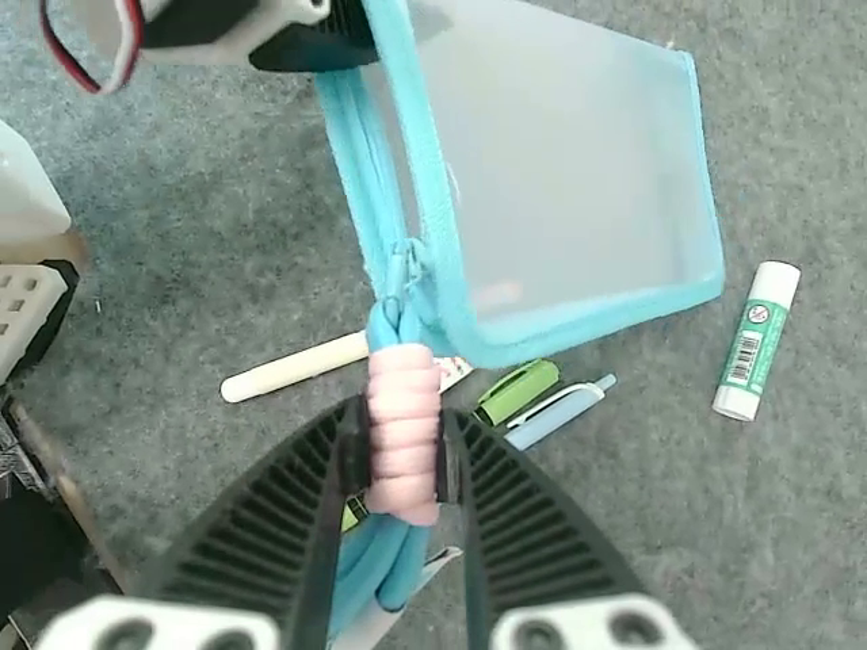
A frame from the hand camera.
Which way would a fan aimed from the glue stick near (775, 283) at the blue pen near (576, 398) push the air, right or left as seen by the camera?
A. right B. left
B
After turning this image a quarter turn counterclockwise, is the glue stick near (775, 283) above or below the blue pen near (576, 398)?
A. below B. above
B
